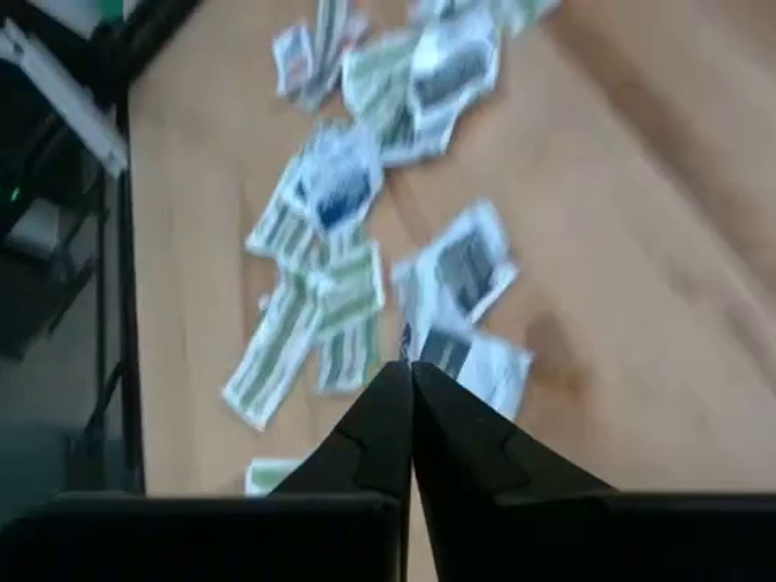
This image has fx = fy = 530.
**Please, the length of the long green-striped packet seen at (256, 388) in mm?**
~77 mm

